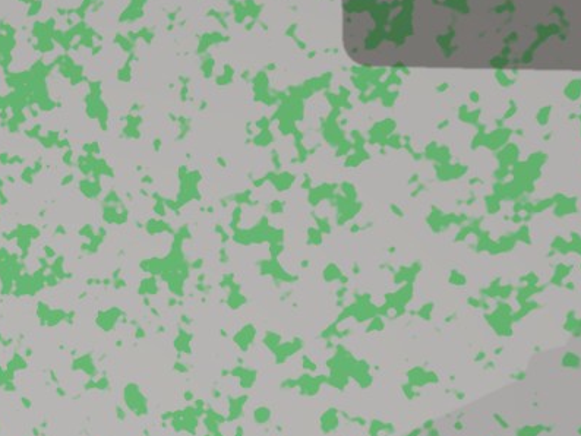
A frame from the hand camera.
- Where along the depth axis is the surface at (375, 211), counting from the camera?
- 12.1 cm
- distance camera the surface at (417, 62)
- 12.0 cm
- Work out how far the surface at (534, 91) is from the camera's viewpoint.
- 11.9 cm
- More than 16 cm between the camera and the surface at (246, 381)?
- No
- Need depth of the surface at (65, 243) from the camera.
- 12.5 cm
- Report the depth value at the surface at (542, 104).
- 11.9 cm
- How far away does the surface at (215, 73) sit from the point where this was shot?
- 12.3 cm
